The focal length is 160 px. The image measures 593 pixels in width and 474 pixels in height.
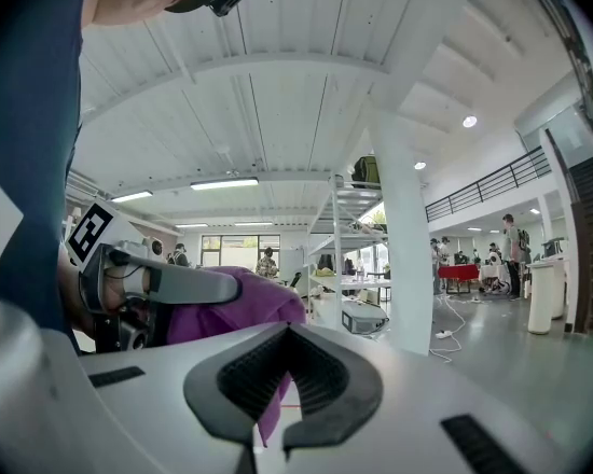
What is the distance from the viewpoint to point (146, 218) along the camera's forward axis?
14.040ft

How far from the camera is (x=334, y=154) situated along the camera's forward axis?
7.847 ft

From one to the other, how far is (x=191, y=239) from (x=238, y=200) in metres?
2.732

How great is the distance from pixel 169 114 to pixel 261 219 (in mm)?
3712

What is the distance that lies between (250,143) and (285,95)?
2.937 feet

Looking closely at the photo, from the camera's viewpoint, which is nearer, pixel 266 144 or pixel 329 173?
pixel 266 144

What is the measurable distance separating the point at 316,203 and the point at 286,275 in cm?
263.8

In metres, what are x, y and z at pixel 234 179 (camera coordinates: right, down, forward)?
(-0.974, -0.919, 2.423)

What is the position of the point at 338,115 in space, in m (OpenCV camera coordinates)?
(0.490, -1.433, 1.662)

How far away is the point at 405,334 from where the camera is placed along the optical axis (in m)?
0.942

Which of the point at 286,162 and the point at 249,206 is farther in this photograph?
the point at 249,206

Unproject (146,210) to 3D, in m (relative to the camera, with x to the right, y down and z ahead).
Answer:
(-4.749, -0.895, 4.045)

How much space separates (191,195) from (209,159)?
171.9 centimetres

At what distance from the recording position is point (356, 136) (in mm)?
1819

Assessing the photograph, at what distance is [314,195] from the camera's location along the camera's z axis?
12.837 ft

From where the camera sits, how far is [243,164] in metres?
2.559

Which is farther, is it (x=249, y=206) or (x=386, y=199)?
(x=249, y=206)

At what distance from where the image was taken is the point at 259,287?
14.4cm

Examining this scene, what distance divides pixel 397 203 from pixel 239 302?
4.367ft

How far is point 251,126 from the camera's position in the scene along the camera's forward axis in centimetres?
180.1

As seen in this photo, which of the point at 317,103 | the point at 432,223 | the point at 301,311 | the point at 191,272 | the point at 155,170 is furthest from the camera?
the point at 432,223

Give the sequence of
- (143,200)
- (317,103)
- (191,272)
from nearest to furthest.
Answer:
1. (191,272)
2. (317,103)
3. (143,200)

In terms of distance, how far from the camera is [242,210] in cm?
465.1
